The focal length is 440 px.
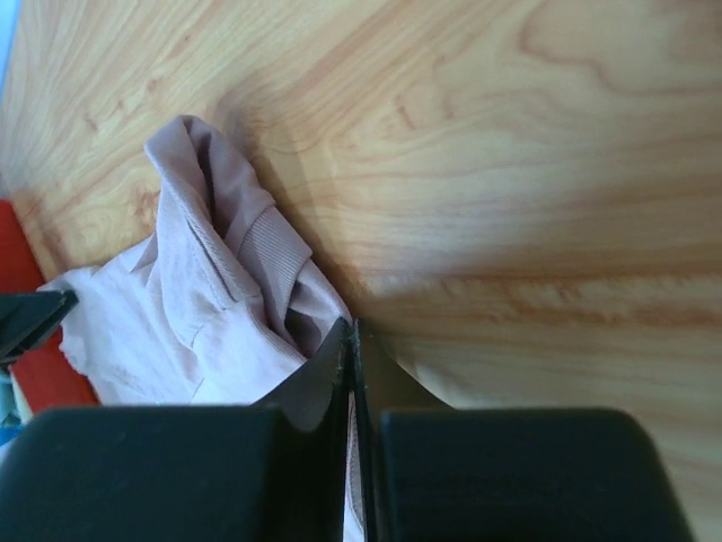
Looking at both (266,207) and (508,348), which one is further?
(266,207)

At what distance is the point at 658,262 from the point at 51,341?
28.54 inches

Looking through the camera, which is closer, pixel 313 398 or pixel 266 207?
pixel 313 398

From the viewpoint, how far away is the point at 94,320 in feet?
1.41

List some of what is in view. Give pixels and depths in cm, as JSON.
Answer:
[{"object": "dusty-pink t-shirt", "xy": [214, 283], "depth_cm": 15.5}]

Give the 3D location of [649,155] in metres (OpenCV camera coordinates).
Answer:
(0.052, -0.020, 0.076)

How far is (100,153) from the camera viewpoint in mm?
273

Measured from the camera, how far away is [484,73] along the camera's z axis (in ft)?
0.30

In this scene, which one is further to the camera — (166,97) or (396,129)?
(166,97)

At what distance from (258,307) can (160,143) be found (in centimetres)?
6.7

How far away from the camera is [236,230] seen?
0.16m

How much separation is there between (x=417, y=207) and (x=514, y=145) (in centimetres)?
3.1

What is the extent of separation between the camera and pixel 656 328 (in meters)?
0.09

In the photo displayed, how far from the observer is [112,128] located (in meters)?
0.25

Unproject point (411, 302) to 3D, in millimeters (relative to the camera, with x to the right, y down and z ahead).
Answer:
(16, 10, 130)

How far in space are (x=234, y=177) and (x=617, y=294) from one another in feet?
0.41

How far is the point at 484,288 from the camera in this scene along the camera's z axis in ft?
0.36

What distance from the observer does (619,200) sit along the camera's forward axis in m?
0.08
